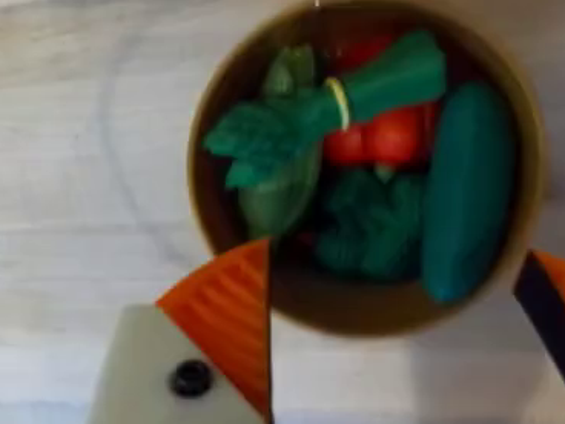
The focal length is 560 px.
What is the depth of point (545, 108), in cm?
27.9
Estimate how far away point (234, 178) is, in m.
0.238
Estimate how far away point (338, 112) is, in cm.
21.6
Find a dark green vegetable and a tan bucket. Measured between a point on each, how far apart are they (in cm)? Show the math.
Dark green vegetable: pixel (469, 185), depth ≈ 21.4 cm
Tan bucket: pixel (363, 163), depth ≈ 24.9 cm
Difference in the image plane ≈ 3.7 cm
Depth difference = 24.9 - 21.4 = 3.5 cm
Total distance = sqrt(difference in the image plane^2 + depth difference^2) = sqrt(3.7^2 + 3.5^2) = 5.1 cm
